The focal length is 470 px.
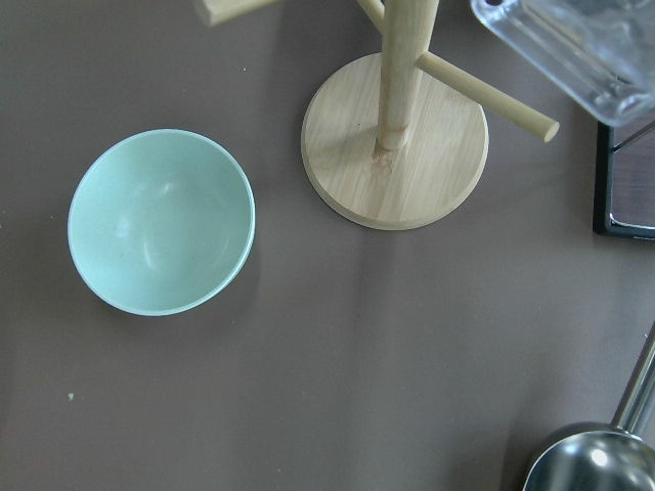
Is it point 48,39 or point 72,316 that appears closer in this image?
point 72,316

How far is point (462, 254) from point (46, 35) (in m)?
0.416

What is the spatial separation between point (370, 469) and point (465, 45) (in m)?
0.347

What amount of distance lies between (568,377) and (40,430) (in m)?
0.404

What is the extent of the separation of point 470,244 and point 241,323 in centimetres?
19.0

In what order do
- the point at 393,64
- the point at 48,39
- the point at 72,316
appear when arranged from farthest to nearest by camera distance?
the point at 48,39
the point at 72,316
the point at 393,64

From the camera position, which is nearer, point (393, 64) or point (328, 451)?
point (393, 64)

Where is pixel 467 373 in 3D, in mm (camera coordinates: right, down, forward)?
(103, 97, 353)

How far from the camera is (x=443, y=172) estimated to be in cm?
37.0

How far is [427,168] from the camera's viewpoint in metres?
0.371

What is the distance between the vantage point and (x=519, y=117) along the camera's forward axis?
21.6 cm

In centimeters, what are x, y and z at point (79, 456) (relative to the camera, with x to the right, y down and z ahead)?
(-19.1, 16.3, 36.1)

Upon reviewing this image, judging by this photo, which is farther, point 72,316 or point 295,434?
point 72,316

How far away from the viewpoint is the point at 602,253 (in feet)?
1.187

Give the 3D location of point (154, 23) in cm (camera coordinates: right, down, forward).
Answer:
(-15.7, -19.8, 42.3)

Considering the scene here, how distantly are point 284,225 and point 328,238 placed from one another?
0.123 ft

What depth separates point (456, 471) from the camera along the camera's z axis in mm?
342

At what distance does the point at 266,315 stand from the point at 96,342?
13.8cm

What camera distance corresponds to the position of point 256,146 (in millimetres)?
396

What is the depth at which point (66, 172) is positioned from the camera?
0.404 meters

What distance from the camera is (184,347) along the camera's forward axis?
37.1 cm

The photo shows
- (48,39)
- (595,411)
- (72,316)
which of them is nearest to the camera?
(595,411)

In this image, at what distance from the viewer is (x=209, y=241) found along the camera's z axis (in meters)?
0.375
